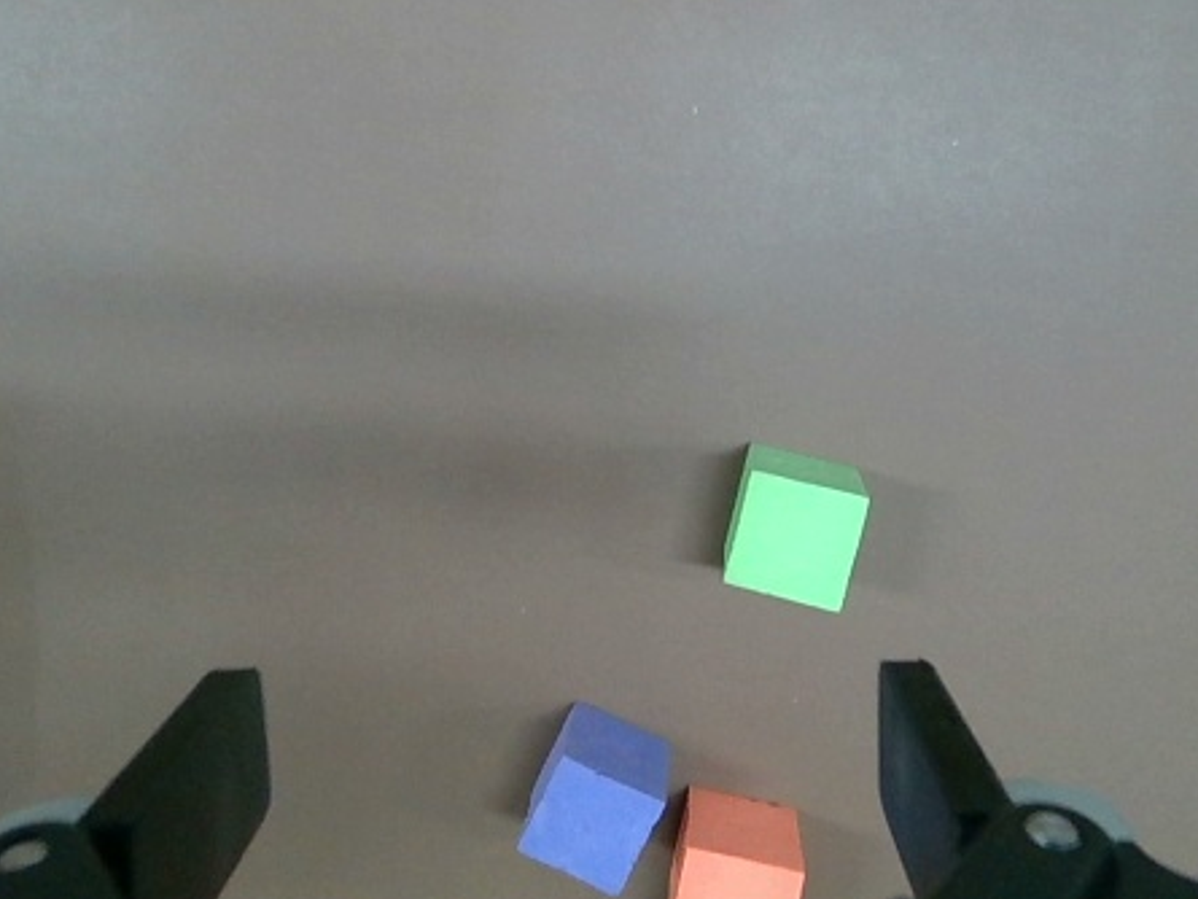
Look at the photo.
[request] To list the purple-blue cube at column 599, row 798 ahead of the green cube at column 803, row 507 when naming things across the image from one edge to the other, which edge, left or right, do you begin at?
A) right
B) left
[reply] B
[request] If I'm looking into the lens and want the green cube at column 803, row 507 moved next to the purple-blue cube at column 599, row 798, do I move it to my left or right?
A) left
B) right
[reply] B
[request] Which is safer from a crop that removes the top part of the photo, the purple-blue cube at column 599, row 798 or the green cube at column 803, row 507?
A) the green cube
B) the purple-blue cube
[reply] B
